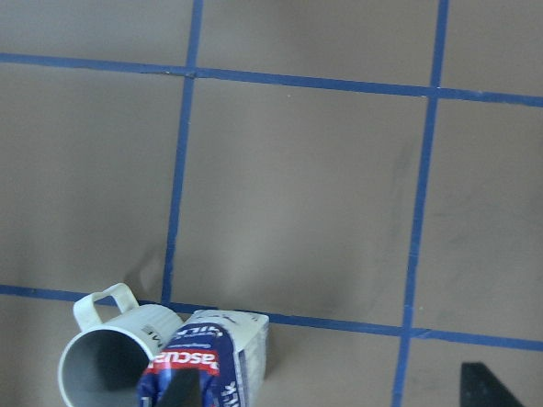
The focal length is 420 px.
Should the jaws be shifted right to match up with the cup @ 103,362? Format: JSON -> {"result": false}
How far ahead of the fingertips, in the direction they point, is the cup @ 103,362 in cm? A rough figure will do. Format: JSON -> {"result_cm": 22}
